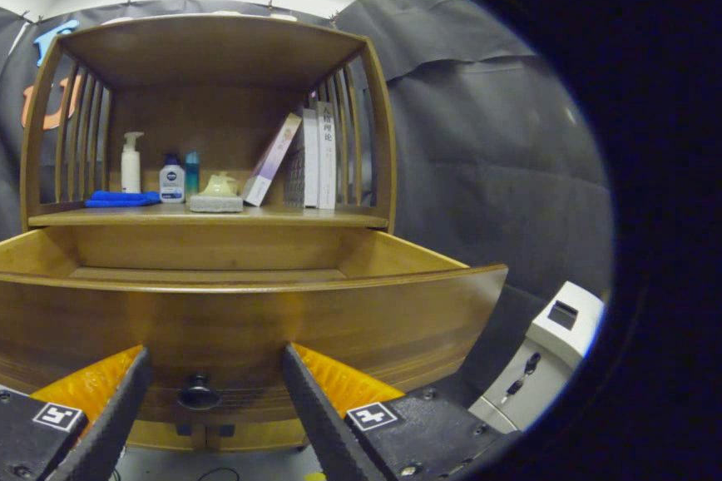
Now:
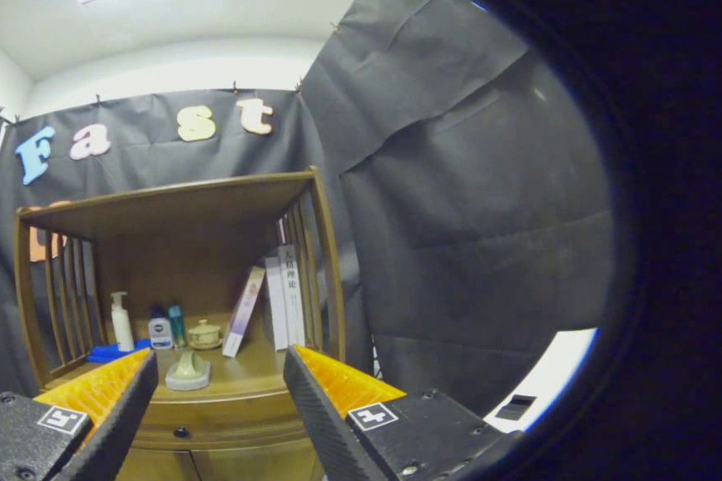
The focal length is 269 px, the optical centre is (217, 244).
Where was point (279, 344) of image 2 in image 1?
[309, 196]
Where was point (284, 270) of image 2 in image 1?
[321, 122]
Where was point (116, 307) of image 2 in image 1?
[128, 149]
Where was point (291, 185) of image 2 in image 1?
[343, 42]
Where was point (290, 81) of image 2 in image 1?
[326, 12]
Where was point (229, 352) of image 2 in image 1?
[254, 199]
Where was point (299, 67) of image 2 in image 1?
[335, 5]
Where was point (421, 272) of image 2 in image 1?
[437, 185]
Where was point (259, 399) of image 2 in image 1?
[307, 224]
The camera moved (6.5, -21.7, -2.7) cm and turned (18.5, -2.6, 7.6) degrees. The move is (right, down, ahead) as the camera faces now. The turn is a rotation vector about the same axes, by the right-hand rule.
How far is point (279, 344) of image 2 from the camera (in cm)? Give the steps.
In image 1: (309, 196)
Lens distortion: too large to triangulate
Depth by eye ≈ 53.9 cm
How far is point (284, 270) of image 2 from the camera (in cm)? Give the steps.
In image 1: (321, 122)
Lens distortion: too large to triangulate
Depth by eye ≈ 55.9 cm
